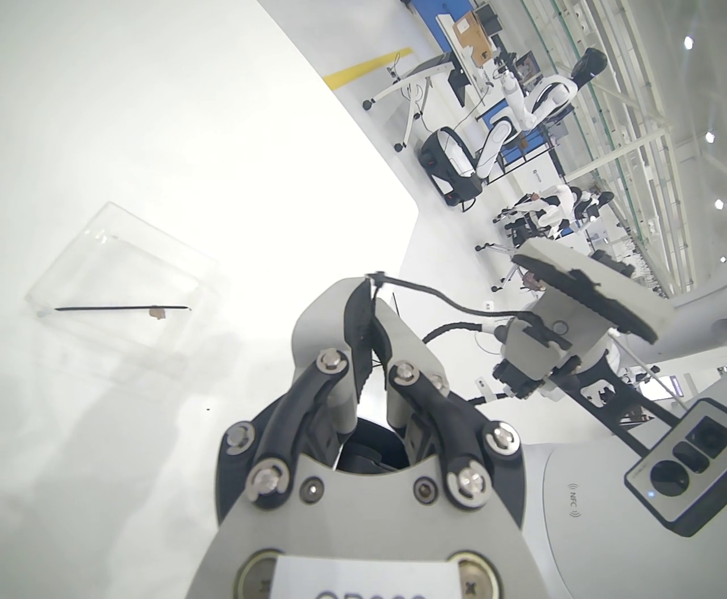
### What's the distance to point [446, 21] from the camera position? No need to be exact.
About 169 centimetres from the camera.

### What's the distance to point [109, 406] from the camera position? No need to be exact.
About 19 centimetres from the camera.

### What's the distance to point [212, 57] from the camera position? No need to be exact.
About 36 centimetres from the camera.

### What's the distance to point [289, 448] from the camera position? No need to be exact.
About 7 centimetres from the camera.

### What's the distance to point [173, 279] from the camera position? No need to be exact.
About 25 centimetres from the camera.

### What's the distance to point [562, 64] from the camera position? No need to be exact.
About 412 centimetres from the camera.

